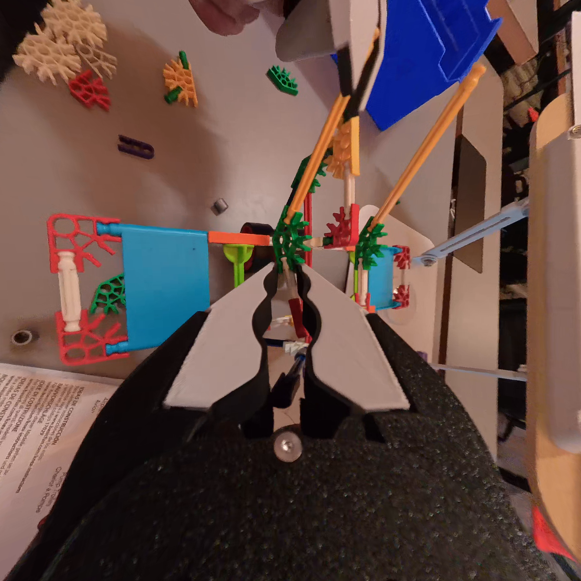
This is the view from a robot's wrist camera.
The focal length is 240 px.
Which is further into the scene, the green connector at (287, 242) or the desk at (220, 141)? The desk, it's more distant.
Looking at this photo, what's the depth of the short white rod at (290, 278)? Its depth is about 5.4 inches.
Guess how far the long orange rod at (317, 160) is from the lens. Maybe 4.8 inches.
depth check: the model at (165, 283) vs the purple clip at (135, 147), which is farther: I think the purple clip.
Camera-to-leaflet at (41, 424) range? Roughly 5.6 inches.
